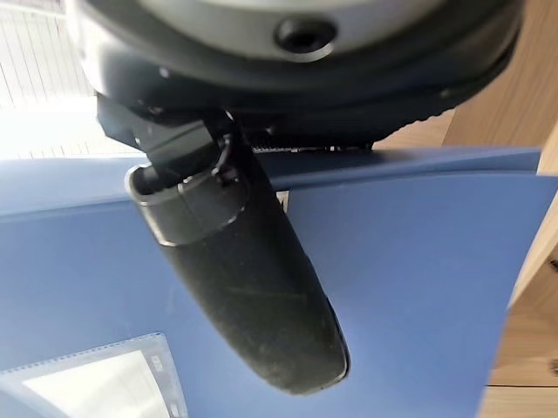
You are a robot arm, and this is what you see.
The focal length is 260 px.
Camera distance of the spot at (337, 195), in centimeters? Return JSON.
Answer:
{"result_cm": 9.1}
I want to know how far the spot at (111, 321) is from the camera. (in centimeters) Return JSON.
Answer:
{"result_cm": 11.9}
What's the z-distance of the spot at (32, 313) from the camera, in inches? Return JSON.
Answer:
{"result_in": 4.5}
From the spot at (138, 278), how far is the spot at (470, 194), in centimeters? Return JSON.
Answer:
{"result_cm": 13.6}
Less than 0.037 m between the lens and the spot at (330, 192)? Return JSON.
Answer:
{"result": false}
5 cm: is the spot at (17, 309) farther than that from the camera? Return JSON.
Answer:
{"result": true}
